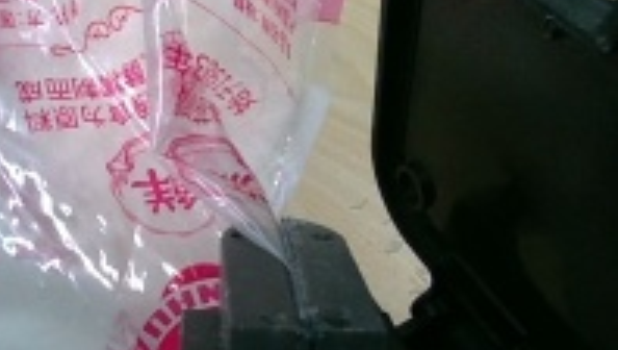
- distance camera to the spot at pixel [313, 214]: 27.3 cm.
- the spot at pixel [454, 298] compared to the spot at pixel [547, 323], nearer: The spot at pixel [547, 323].
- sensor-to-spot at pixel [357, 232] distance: 26.3 cm.
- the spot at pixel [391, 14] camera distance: 12.3 cm.
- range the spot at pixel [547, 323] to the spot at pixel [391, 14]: 5.9 cm.
